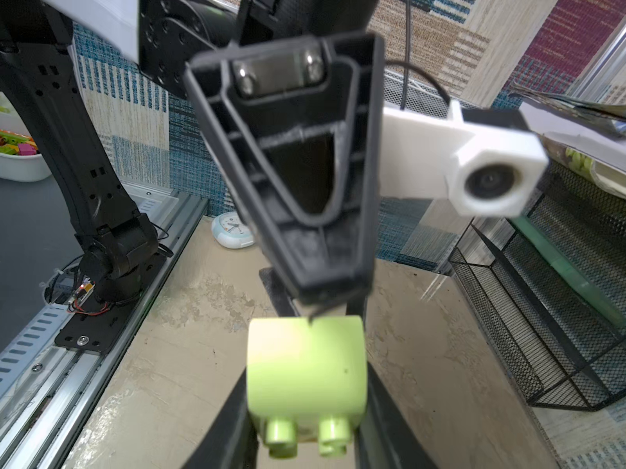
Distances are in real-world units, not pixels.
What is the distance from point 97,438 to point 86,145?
0.318 metres

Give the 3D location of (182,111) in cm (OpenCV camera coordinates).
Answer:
(-29.2, -25.6, 58.1)

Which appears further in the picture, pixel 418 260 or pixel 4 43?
pixel 418 260

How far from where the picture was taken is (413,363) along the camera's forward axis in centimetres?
51.4

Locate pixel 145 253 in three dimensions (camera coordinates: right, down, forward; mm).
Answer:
(-248, 26, 386)

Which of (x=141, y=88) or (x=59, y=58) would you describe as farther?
(x=141, y=88)

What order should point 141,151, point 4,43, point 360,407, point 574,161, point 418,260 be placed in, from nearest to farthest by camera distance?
point 360,407 < point 4,43 < point 574,161 < point 141,151 < point 418,260

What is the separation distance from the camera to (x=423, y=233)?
2.512 ft

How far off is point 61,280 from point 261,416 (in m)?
0.528

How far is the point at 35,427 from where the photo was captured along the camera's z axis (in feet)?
0.968

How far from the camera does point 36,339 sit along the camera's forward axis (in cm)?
35.5

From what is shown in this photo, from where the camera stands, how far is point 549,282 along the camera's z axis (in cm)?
54.5

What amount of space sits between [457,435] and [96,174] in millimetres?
634

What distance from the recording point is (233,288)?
1.698 feet

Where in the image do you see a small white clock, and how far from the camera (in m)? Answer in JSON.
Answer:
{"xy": [231, 233], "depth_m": 0.586}

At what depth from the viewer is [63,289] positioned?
0.413 meters

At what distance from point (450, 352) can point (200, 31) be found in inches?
25.25

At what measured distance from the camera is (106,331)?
0.382m
